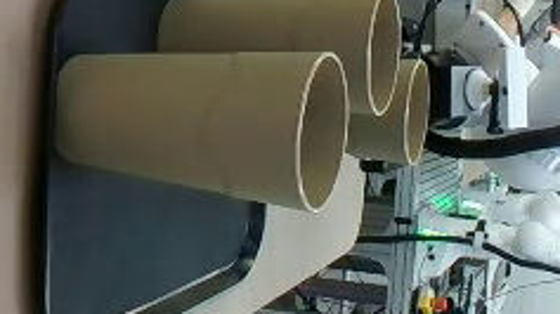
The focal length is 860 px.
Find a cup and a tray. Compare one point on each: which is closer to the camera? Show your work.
Cup: pixel (251, 126), depth ≈ 42.6 cm
Tray: pixel (131, 249), depth ≈ 58.8 cm
Depths: 42.6 < 58.8
Closer: cup
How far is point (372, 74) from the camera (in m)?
0.595
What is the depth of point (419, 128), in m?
0.692
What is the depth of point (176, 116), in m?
0.445
